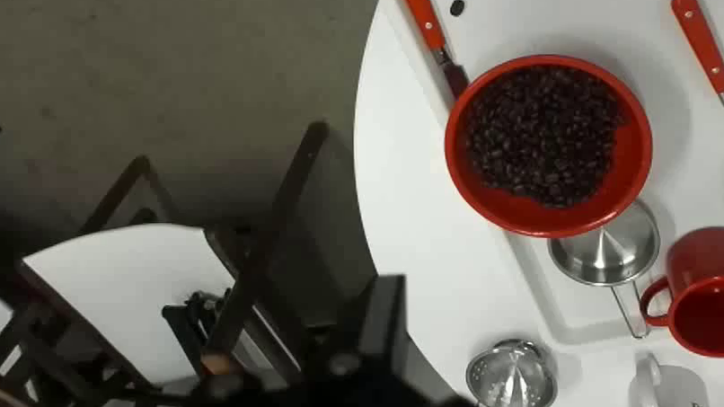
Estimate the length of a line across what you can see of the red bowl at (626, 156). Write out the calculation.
Physical span: about 16.5 cm
Edge pixels: (445, 146), (651, 146)
Span in the image = 651 - 445 = 206 px
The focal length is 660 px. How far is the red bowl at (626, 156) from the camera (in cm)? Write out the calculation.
Distance = focal length * physical span / span in the image = 660 * 16.5 / 206 = 52.9 cm
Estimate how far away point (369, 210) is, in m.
0.665
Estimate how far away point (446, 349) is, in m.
0.764
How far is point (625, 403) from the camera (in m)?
0.760
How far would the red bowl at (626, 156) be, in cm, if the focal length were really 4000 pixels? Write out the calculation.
Distance = focal length * physical span / span in the image = 4000 * 16.5 / 206 = 320.4 cm
